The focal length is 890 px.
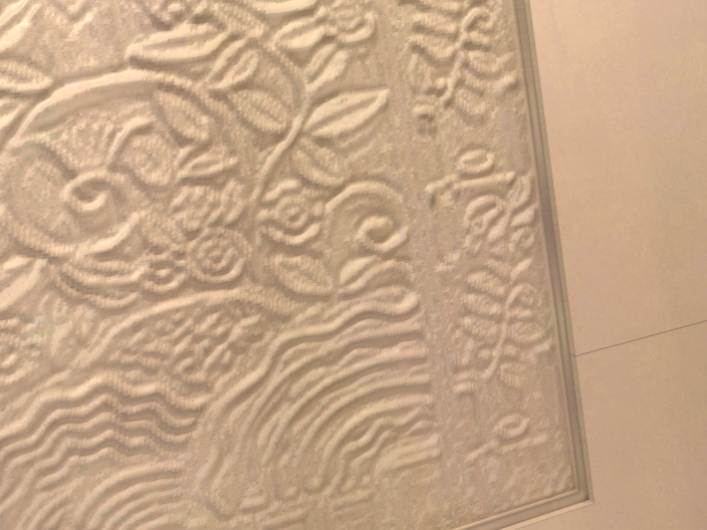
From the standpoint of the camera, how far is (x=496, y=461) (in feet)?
4.49

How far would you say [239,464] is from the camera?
48.9 inches

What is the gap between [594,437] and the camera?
1.39 m

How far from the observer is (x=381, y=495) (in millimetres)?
1313

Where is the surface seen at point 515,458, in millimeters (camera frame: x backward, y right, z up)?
(-1377, 251, -298)

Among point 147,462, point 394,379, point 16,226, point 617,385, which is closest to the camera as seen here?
point 16,226

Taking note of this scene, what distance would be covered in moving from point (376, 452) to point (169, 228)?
1.44 feet

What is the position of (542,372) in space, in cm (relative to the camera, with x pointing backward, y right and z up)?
(-138, 29, -17)

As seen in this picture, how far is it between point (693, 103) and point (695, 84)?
1.2 inches

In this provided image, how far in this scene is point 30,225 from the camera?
3.70 ft

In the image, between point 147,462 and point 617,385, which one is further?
point 617,385

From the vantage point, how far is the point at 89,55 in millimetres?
1128

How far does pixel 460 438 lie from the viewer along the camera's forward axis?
1.34m

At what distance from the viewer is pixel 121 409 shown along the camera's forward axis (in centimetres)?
118

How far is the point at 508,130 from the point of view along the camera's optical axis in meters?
1.32

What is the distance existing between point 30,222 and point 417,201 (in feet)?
1.71

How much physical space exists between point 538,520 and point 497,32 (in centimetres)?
74

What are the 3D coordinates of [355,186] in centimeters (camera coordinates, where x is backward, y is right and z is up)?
(-126, 0, 11)

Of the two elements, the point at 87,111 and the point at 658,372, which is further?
the point at 658,372

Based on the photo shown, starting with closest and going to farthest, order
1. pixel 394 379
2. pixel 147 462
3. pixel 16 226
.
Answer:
pixel 16 226 → pixel 147 462 → pixel 394 379

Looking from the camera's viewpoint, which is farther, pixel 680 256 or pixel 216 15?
pixel 680 256

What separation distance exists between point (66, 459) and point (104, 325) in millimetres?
179

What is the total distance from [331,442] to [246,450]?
123 mm
